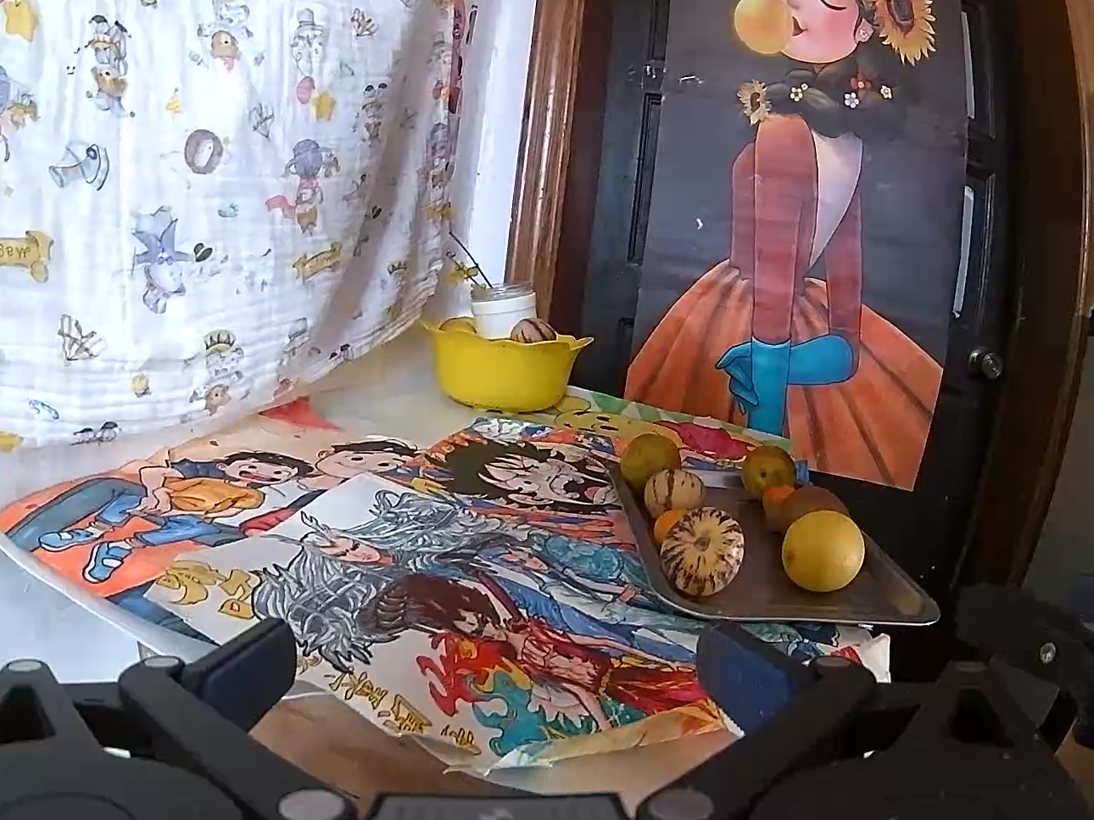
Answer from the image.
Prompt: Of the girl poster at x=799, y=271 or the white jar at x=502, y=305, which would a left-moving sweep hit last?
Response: The white jar.

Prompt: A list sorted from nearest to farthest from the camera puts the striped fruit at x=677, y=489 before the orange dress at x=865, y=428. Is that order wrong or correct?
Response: Correct.

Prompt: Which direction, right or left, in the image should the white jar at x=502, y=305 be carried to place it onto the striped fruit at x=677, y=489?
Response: Right.

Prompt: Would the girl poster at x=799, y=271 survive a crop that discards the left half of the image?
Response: Yes.

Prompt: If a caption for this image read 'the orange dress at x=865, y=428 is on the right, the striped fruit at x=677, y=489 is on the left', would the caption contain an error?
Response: No.

